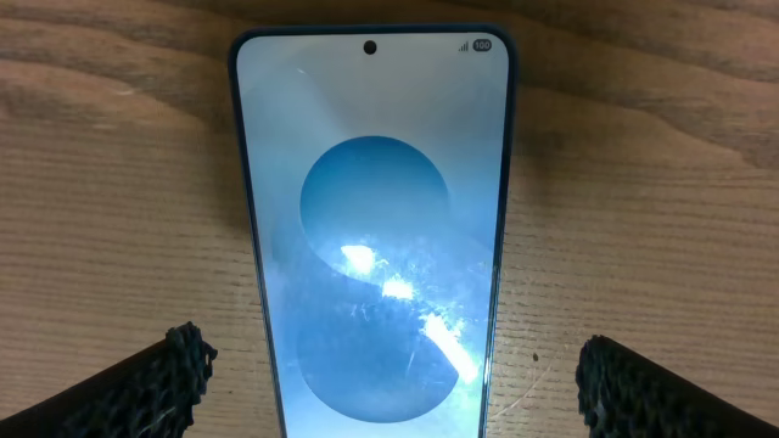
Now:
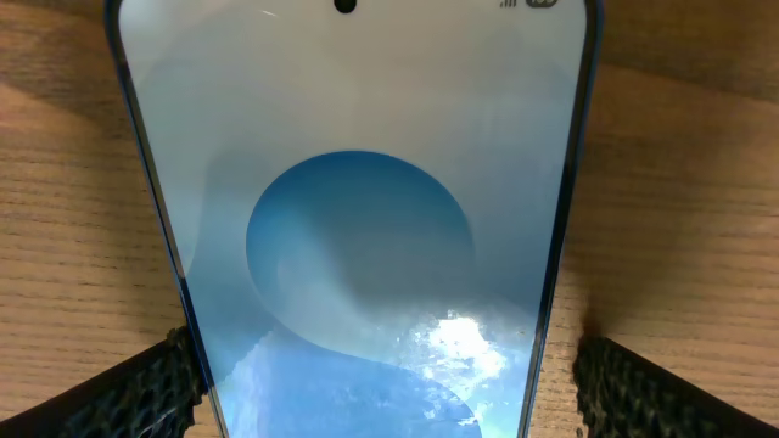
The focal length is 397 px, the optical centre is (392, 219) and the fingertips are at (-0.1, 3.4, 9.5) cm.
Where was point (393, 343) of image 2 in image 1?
[396, 272]
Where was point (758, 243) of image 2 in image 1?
[642, 204]
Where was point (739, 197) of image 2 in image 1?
[624, 171]
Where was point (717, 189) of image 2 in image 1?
[609, 166]
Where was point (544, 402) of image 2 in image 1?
[508, 330]
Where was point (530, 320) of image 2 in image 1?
[490, 256]
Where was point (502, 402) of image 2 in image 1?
[473, 319]
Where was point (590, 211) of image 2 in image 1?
[528, 180]
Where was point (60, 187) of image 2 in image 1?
[176, 165]
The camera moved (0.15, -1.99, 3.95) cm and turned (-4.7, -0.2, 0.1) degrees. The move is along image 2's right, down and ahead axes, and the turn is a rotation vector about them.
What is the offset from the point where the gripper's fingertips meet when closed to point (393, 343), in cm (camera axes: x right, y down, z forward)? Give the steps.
In image 1: (396, 272)
Lens distortion: small
With the camera's turn undone = (396, 272) rotated by (4.7, 0.2, -0.1) degrees = (397, 239)
Disparity in y = 239 - 343 = -104 px
Pixels from centre = 239 - 219 = 20 px
Depth = (focal length * move down - pixels from centre * move ahead) / disparity = (397 * (-1.99) - 20 * 3.95) / (-104) = (-790.03 - 79) / (-104) = -869.03 / (-104) = 8.4 cm
Right of the camera = (x - centre x) * depth / focal length = (393 - 392) * 8.4 / 397 = 0.0 cm
Down from the camera = (y - centre y) * depth / focal length = (343 - 219) * 8.4 / 397 = 2.6 cm
From the fingertips = (right, down, depth) - fingertips = (0.0, 2.6, 8.4) - (-0.1, 3.4, 9.5) = (0.1, -0.8, -1.1) cm
Would closing now pinch that exact spot? maybe
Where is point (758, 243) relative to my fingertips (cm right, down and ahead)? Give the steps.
In image 1: (642, 204)
Lens distortion: small
With the camera's turn undone = (642, 204) rotated by (4.7, 0.2, -0.1) degrees = (646, 171)
Disparity in x = 646 - 758 = -112 px
Pixels from centre = 646 - 392 = 254 px
Depth = (focal length * move right - pixels from centre * move ahead) / disparity = (397 * 0.15 - 254 * 3.95) / (-112) = (59.55 - 1003.3) / (-112) = -943.75 / (-112) = 8.4 cm
Right of the camera ≈ 7.9 cm
Down from the camera ≈ 0.5 cm
From the fingertips = (right, down, depth) - fingertips = (7.9, 0.5, 8.4) - (-0.1, 3.4, 9.5) = (8.0, -2.9, -1.1) cm
Would closing now pinch that exact spot? no
